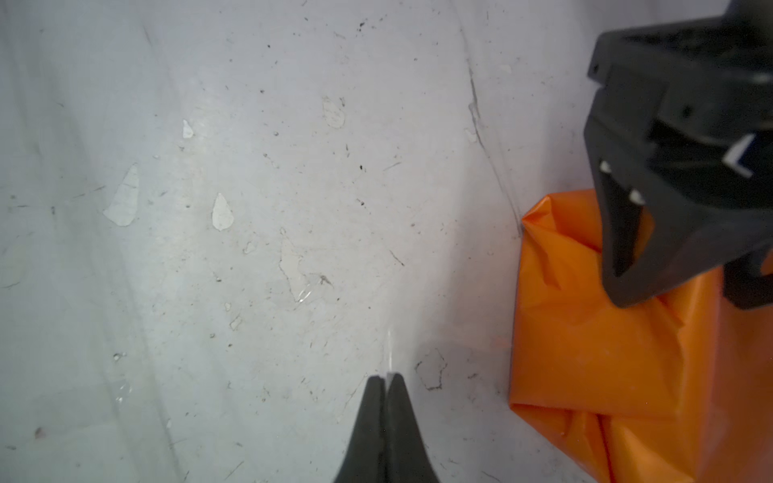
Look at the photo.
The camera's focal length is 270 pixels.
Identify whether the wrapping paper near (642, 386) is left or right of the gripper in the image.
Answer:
right
